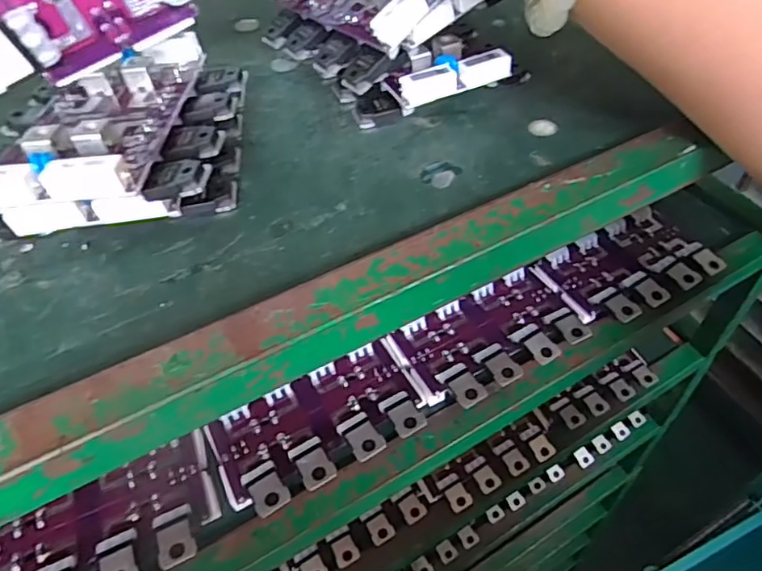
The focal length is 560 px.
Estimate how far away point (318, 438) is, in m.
0.28
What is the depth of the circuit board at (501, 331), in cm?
32.8
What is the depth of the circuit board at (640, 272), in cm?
36.1
